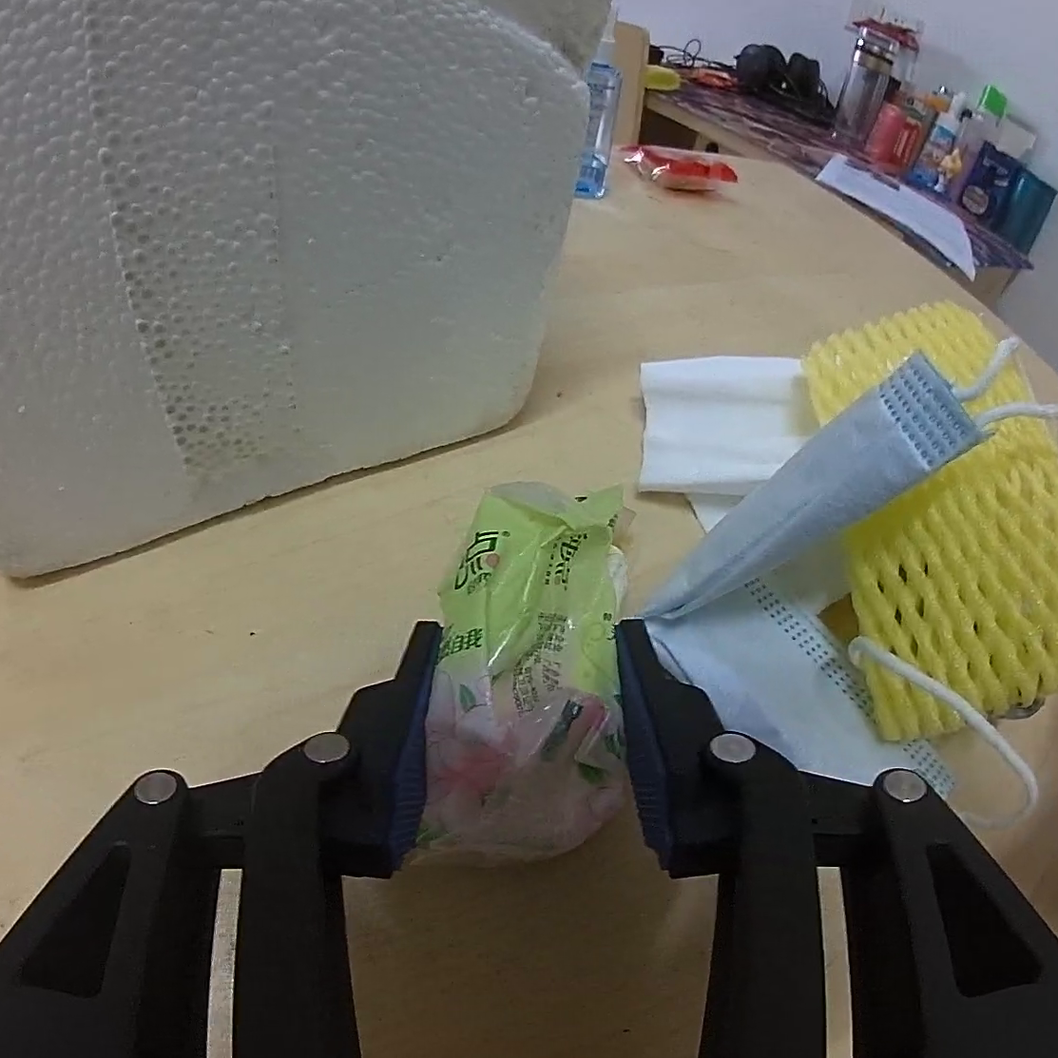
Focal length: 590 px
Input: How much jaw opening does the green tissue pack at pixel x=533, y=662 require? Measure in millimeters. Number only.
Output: 32
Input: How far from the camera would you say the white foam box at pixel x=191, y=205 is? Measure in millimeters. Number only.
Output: 79
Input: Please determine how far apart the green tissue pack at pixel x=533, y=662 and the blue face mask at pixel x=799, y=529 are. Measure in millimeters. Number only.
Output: 57
